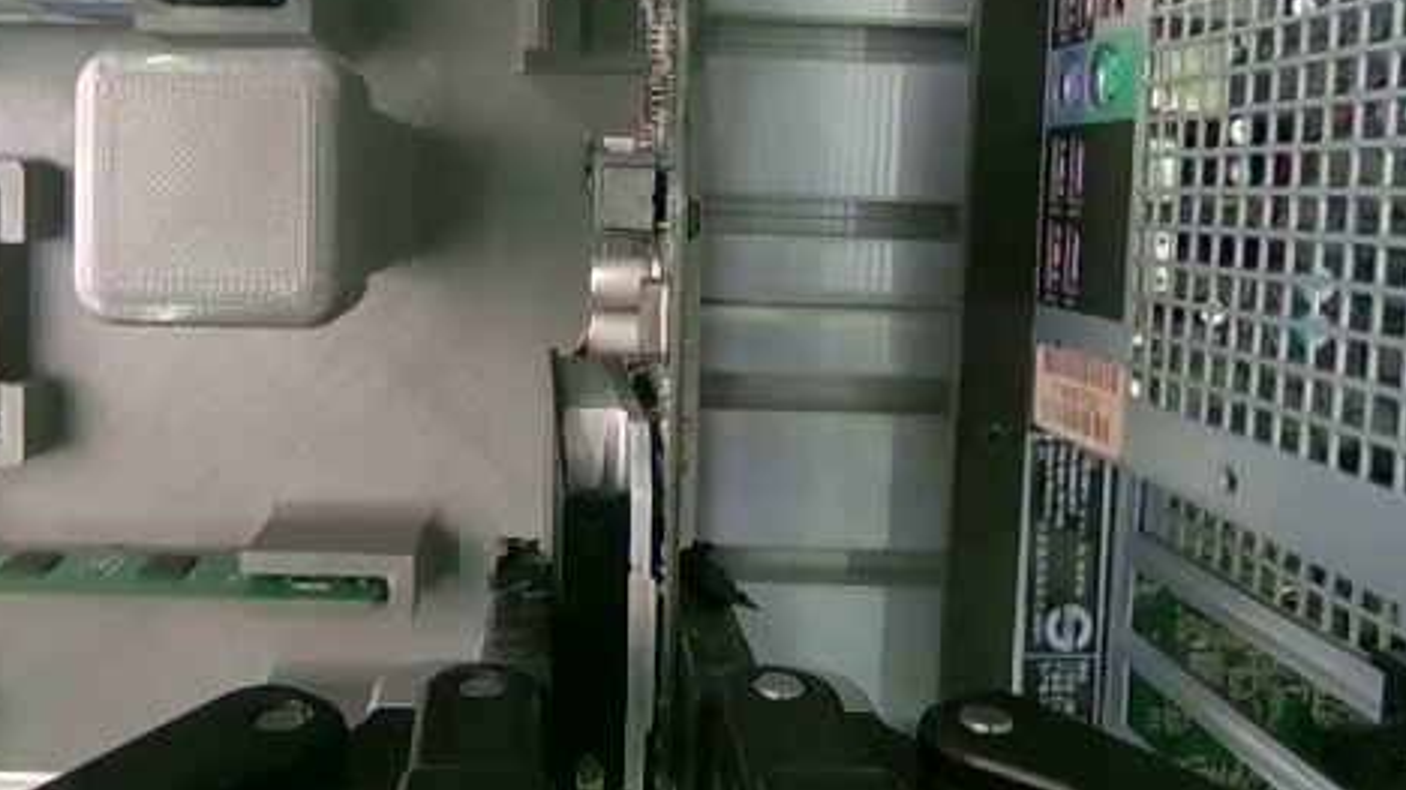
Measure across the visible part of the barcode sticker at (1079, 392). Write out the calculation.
Physical size ~ 1.7 cm
Edges: (1076, 443), (1082, 353)
Size in the image = sqrt((1082 - 1076)**2 + (443 - 353)**2) = 90 px
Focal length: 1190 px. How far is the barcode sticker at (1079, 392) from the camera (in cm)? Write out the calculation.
Depth = focal length * physical size / size in the image = 1190 * 1.7 / 90 = 22.5 cm
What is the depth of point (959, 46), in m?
0.27
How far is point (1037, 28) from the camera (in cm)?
24.6
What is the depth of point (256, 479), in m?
0.26
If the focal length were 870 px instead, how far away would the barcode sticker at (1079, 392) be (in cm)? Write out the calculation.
Depth = focal length * physical size / size in the image = 870 * 1.7 / 90 = 16.4 cm
